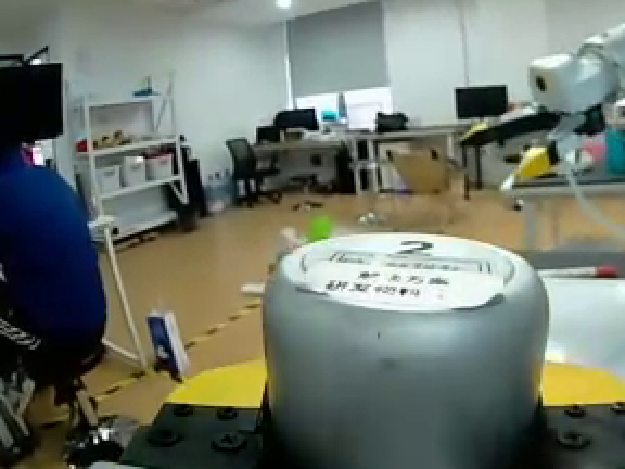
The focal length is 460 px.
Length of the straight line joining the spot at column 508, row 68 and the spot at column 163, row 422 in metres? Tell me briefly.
About 5.28 meters.
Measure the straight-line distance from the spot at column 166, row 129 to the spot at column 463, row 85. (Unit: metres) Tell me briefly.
Close to 3.45 meters.
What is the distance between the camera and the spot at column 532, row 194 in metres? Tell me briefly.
Close to 1.45 meters.
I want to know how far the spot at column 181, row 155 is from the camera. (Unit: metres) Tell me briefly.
It's roughly 4.96 meters from the lens.
